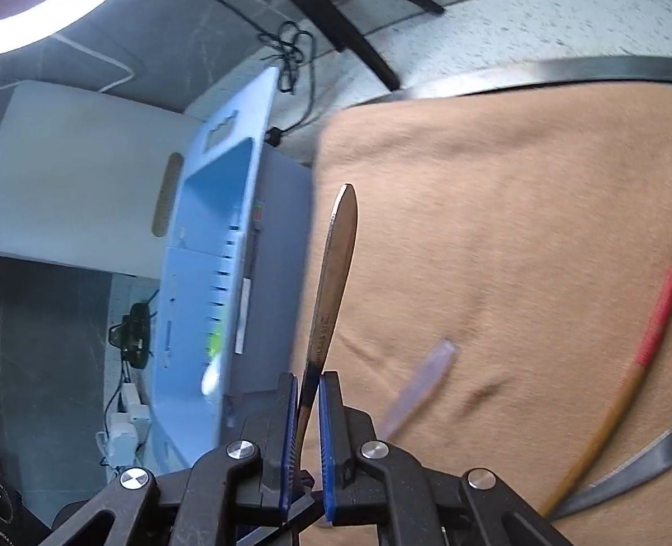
Which object, point (279,133) or point (500,464), has more distance to the camera?
Point (279,133).
How far into the scene is point (234,14), counting from the camera?
29.0 centimeters.
i need the depth for point (239,17)
29.4 centimeters.
Can you tell how far point (565,329) is from the camera?
12.5 centimeters.
